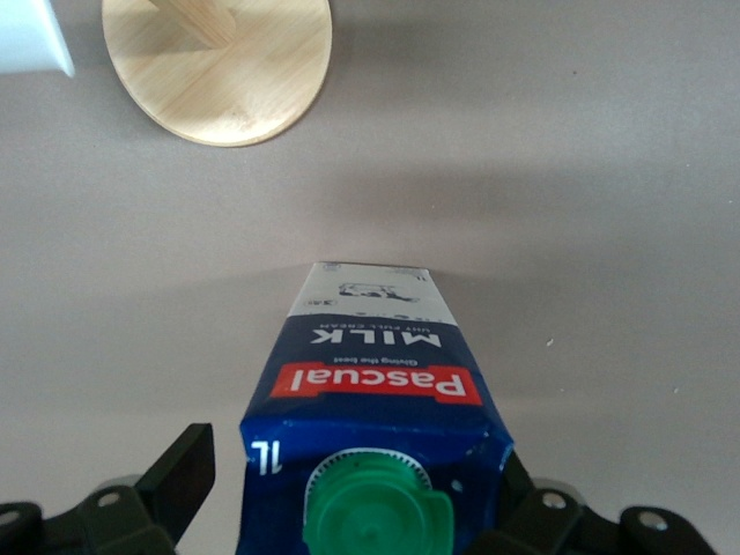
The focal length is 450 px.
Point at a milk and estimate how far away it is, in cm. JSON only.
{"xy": [370, 434], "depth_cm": 11.0}
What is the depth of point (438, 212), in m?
0.286
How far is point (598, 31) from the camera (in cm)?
26.1
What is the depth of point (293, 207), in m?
0.283
